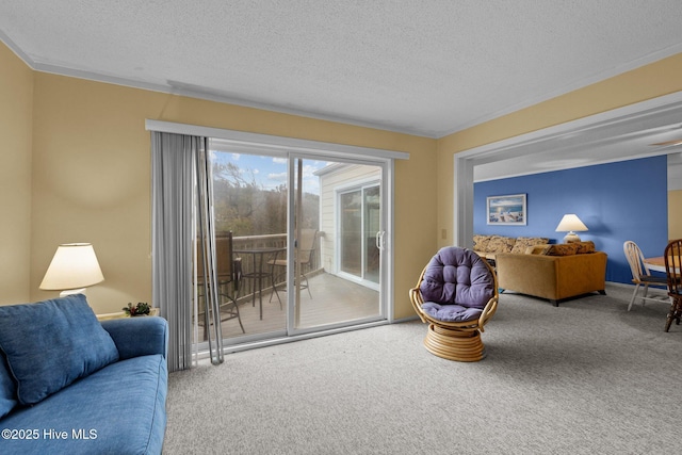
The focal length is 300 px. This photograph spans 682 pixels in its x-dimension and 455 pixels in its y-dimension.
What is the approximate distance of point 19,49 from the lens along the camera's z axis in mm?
2059

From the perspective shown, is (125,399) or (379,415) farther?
(379,415)

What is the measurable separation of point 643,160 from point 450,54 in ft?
19.9

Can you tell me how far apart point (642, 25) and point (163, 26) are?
2943 mm

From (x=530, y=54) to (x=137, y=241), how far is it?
3399 mm

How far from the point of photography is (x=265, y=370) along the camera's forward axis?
262cm

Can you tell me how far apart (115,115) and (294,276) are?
2169 millimetres

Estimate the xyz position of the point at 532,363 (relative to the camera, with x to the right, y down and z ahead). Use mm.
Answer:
(1733, 1236, 2732)

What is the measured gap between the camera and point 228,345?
303 centimetres

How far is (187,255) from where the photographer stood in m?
2.68

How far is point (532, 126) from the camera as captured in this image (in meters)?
2.99

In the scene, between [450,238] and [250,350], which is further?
[450,238]

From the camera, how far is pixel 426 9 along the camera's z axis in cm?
170

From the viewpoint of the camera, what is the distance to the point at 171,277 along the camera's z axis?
2.62 metres

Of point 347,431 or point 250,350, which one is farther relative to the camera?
point 250,350

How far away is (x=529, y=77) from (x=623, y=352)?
2.77 m

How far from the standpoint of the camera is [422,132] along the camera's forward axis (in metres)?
3.99

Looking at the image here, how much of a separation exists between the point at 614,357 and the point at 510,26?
304cm

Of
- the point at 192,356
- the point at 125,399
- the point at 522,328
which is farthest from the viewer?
the point at 522,328

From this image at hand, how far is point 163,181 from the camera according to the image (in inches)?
102

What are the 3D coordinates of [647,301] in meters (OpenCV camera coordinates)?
(4.84, 1.16, 4.77)

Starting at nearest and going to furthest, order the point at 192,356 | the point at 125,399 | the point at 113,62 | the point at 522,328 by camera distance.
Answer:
the point at 125,399
the point at 113,62
the point at 192,356
the point at 522,328

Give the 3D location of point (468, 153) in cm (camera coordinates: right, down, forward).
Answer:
(156, -90, 369)
